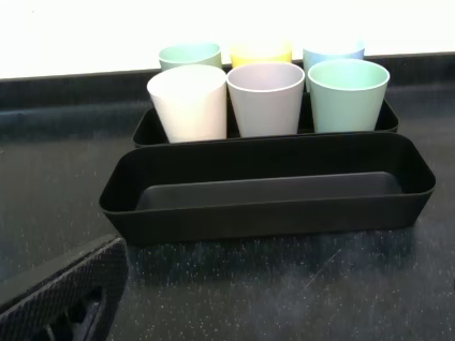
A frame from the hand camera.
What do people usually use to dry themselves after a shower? A towel
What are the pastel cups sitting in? The black tray at the back
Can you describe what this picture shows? Six pastel-coloured cups stand in a black tray behind an empty black tray on a dark speckled surface, with part of a black gripper at the lower left.
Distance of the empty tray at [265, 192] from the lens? 333mm
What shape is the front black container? A long rectangle with rounded corners
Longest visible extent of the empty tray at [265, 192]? 266mm
